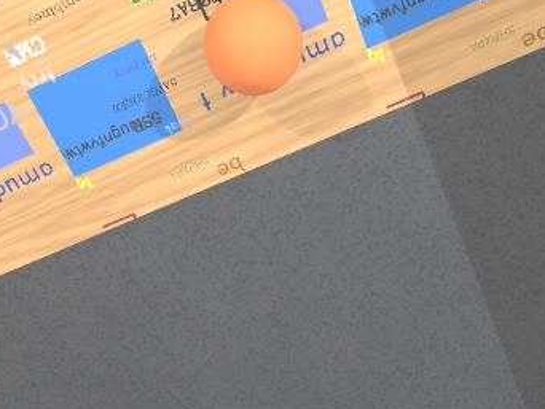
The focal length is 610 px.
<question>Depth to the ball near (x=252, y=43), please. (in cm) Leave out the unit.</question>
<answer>33.2</answer>
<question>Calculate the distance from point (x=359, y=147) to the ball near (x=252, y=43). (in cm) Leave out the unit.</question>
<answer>11.3</answer>
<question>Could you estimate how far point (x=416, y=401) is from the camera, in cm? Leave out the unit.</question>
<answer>47.1</answer>
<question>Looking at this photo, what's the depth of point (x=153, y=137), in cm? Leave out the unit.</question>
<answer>40.3</answer>
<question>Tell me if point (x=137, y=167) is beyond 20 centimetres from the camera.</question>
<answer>Yes</answer>
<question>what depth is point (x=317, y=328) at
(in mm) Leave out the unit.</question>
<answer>449</answer>
